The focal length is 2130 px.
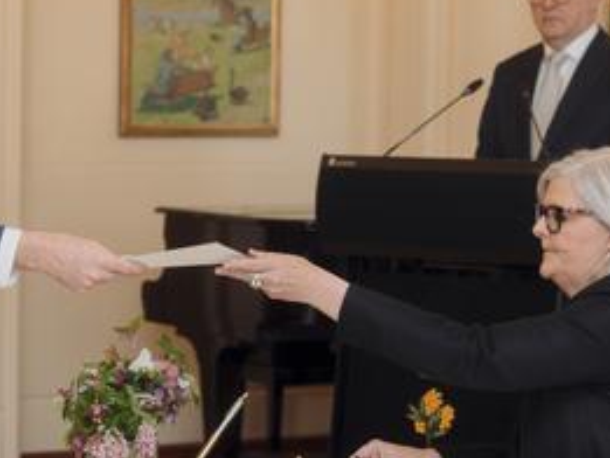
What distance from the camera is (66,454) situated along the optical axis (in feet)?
26.1

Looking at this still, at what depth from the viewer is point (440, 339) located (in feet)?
10.6

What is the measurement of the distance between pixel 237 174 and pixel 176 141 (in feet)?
0.91

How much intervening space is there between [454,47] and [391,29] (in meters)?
0.37

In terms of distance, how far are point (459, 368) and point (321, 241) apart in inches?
72.8

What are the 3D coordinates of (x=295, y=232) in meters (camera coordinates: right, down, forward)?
(-0.03, 0.01, 6.58)

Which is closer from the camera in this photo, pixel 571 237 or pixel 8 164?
pixel 571 237

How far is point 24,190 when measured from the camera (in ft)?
25.4

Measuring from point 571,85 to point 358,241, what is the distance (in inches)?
42.5

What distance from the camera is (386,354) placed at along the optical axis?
3.27 metres

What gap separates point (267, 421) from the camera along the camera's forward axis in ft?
26.9

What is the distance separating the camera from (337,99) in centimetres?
836

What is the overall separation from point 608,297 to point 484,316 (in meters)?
1.35

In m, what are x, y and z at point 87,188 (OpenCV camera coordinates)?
(-0.81, -0.15, 7.88)

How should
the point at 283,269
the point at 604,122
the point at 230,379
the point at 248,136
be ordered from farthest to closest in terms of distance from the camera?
1. the point at 248,136
2. the point at 230,379
3. the point at 604,122
4. the point at 283,269

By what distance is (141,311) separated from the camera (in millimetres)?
7846

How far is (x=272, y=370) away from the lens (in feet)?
22.5

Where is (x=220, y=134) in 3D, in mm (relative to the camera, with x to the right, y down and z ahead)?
(-320, -361, 8093)

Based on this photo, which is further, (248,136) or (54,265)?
(248,136)

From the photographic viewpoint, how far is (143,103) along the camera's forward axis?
795 cm

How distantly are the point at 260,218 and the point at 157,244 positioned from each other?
4.37 ft

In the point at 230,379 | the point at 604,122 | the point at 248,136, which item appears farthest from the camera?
the point at 248,136
